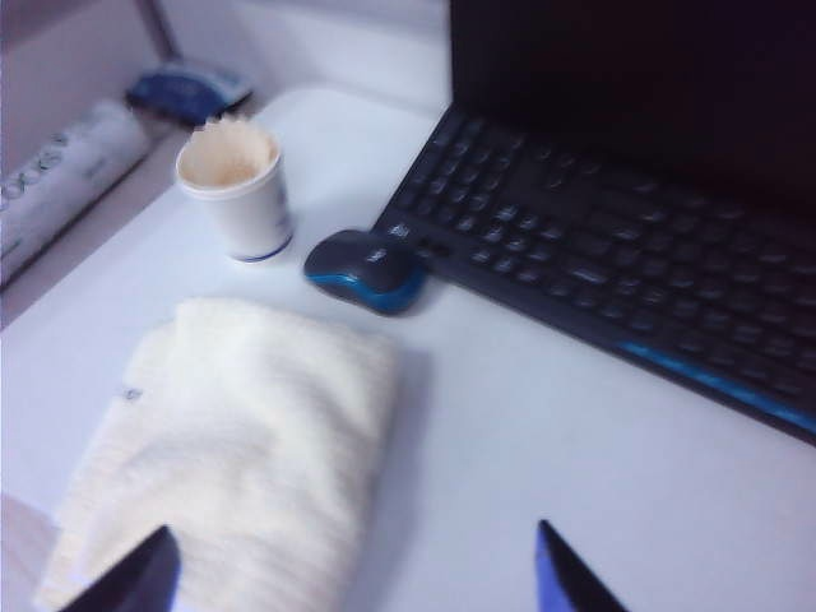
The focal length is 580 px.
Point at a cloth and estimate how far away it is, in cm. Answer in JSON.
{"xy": [236, 448], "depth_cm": 32.8}
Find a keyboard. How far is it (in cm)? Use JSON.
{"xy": [613, 274], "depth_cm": 39.7}
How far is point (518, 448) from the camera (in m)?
0.358
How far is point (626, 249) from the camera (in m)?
0.401
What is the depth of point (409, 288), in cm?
41.6
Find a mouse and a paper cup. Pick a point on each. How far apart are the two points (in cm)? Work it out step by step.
Mouse: pixel (365, 269), depth ~ 40.9 cm
Paper cup: pixel (236, 191), depth ~ 39.3 cm
Offset across the image ~ 10.0 cm
Depth offset = 40.9 - 39.3 = 1.6 cm
Distance = sqrt(offset across the image**2 + depth offset**2) = sqrt(10.0**2 + 1.6**2) = 10.1 cm
